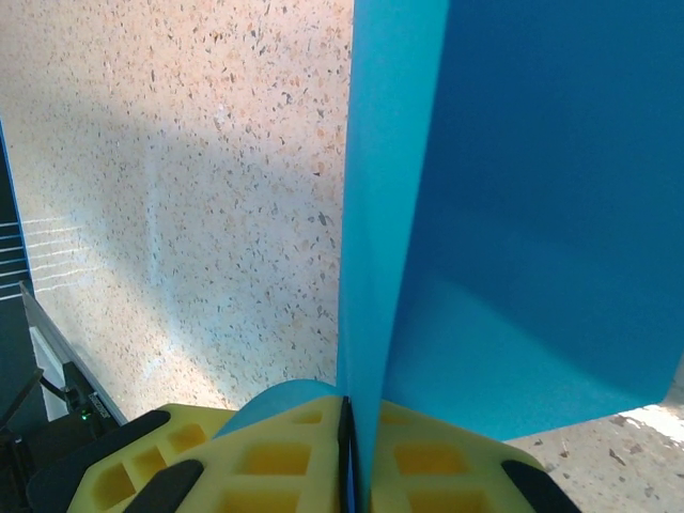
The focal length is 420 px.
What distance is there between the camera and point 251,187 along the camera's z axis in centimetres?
17.8

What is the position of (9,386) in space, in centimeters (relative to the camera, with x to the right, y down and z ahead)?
(-53.5, 20.1, 66.2)

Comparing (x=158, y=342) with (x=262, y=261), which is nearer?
(x=262, y=261)

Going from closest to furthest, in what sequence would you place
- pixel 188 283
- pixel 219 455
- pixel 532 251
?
pixel 219 455 → pixel 532 251 → pixel 188 283

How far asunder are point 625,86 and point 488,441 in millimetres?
71

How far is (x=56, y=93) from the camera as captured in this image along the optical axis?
1.070 ft

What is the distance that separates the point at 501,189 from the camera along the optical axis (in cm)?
9.5

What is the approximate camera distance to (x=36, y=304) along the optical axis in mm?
569

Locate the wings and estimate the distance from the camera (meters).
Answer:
(513, 214), 0.096 meters

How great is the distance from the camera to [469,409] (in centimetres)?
11.6

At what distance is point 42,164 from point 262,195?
1.134 feet

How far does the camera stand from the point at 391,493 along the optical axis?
54mm

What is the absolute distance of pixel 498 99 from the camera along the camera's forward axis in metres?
0.091

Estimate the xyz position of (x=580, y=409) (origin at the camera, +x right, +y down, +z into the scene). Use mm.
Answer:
(57, 36, 100)

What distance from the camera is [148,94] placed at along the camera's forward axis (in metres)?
0.223

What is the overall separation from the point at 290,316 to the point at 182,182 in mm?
97

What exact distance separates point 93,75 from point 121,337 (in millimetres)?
200
